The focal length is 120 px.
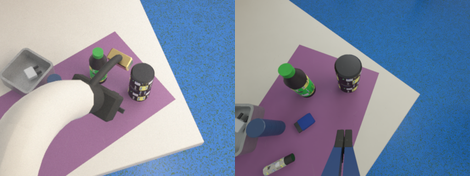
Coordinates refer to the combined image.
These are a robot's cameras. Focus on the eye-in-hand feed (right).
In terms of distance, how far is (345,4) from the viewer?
1700mm

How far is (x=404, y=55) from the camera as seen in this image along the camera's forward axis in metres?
1.44

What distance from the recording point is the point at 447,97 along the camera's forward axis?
1.28m

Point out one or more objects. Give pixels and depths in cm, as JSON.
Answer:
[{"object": "bottle", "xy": [297, 80], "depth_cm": 26.7}, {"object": "plug", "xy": [304, 122], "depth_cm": 33.0}, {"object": "battery", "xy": [278, 164], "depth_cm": 28.9}, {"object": "can", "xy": [348, 72], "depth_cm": 26.5}, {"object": "cylinder", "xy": [265, 128], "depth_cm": 25.4}]

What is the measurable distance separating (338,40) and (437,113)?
130.4 centimetres

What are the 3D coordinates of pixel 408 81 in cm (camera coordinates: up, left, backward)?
(7.6, -64.4, -132.8)

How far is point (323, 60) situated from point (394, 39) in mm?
1387

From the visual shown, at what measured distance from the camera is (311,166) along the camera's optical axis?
308 mm

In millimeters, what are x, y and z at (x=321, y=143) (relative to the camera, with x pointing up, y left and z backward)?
(-158, 87, -325)

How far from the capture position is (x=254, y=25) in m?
0.46

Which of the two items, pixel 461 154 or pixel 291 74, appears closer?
pixel 291 74

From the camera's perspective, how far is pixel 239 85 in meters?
0.38

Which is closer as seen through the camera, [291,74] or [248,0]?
[291,74]

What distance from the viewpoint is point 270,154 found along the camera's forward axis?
313 millimetres

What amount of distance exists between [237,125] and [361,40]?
1.45 m

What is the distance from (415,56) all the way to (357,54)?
51.03 inches

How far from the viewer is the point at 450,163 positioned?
42.09 inches

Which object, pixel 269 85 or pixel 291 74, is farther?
pixel 269 85
